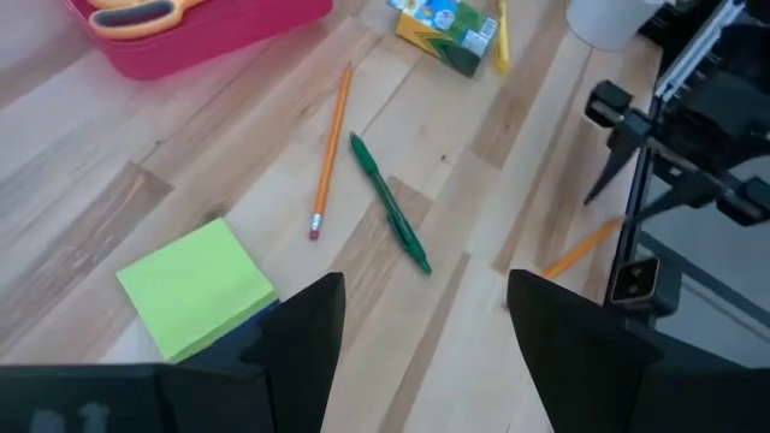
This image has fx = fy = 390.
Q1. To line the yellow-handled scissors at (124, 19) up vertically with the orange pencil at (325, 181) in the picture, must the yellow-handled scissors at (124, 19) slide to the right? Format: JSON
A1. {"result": "yes"}

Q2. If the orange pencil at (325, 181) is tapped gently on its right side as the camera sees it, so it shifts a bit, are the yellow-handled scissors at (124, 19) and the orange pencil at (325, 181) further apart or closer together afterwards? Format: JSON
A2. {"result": "closer together"}

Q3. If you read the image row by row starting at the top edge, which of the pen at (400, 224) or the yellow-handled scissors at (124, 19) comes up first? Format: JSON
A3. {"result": "the yellow-handled scissors"}

